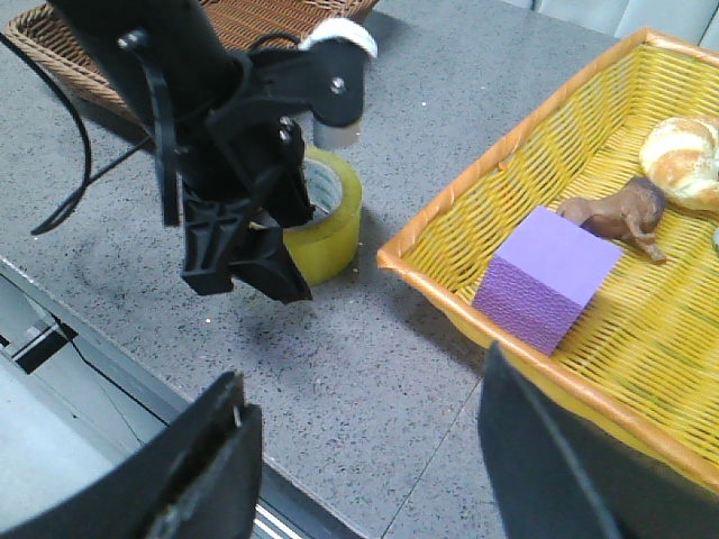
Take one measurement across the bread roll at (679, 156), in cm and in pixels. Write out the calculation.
Real span ≈ 7.5 cm
Edge pixels: (679, 117), (679, 206)
Span in pixels = 206 - 117 = 89 px
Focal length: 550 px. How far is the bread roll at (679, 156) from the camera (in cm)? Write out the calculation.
Distance from the camera = focal length * real span / span in pixels = 550 * 7.5 / 89 = 46.3 cm
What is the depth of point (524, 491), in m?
0.090
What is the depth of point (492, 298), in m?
0.357
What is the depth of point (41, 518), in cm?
6.7
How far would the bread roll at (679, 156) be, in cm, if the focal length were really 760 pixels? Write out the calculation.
Distance from the camera = focal length * real span / span in pixels = 760 * 7.5 / 89 = 64.0 cm
